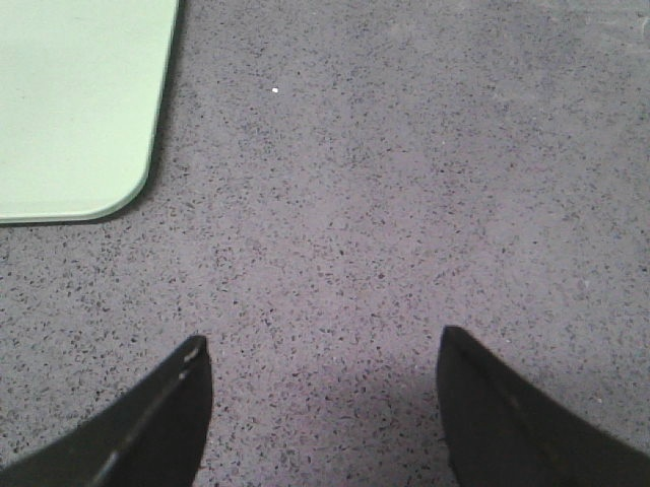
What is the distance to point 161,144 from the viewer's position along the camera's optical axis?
0.335 meters

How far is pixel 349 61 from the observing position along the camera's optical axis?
378 millimetres

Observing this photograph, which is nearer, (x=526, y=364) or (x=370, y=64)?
(x=526, y=364)

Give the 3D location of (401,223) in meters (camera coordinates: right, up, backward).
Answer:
(0.048, 0.005, -0.300)

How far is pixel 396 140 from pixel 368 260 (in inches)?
3.71

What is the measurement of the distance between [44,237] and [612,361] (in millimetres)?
319

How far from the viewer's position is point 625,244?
0.290m

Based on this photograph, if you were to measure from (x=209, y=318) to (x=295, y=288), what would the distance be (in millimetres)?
48

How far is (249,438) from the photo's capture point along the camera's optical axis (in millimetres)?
237

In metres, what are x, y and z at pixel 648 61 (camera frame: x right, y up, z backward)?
(0.243, 0.127, -0.374)

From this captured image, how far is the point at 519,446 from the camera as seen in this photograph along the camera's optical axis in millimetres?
73

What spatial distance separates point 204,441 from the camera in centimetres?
10.5

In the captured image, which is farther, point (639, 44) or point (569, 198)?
point (639, 44)

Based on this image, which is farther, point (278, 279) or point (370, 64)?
point (370, 64)

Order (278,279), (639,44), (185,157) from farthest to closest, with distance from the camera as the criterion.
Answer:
(639,44)
(185,157)
(278,279)

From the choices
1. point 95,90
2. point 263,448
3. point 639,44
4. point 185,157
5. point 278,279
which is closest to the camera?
point 263,448

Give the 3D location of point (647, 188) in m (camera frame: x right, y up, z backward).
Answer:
(0.201, 0.027, -0.311)

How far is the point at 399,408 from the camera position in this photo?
0.243 metres

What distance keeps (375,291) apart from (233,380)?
3.48 inches

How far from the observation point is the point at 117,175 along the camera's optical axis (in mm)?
317

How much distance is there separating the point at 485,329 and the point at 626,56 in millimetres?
257

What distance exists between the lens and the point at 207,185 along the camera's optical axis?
0.317 m

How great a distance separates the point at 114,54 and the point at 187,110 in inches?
3.28
